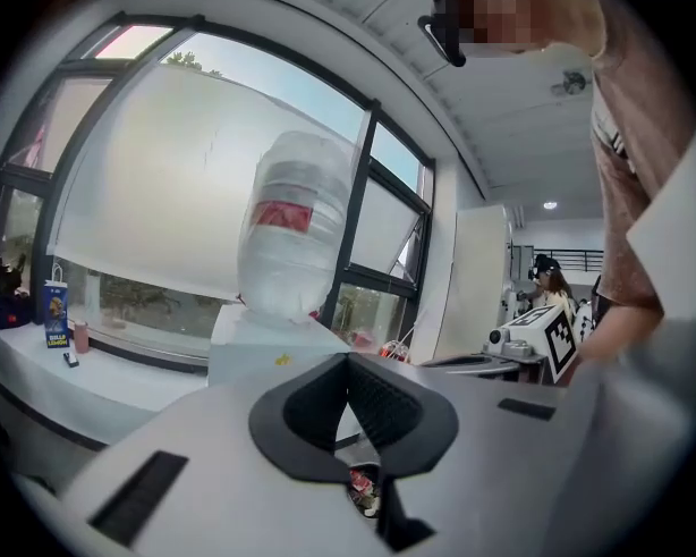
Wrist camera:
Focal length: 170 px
[request] From this vantage point, how far off is the spot at pixel (x=316, y=254)?
1: 75.5 centimeters
2: 36.7 centimeters
3: 52.6 centimeters
[reply] 2
[request] From this vantage point, how far off is the spot at pixel (x=204, y=357)?
1: 65.8 centimeters
2: 120.2 centimeters
3: 219.6 centimeters
[reply] 1
[request] From this vantage point, how far off is the spot at pixel (x=246, y=197)?
1: 38.9 centimeters
2: 136.4 centimeters
3: 20.8 centimeters
4: 72.8 centimeters
[reply] 4
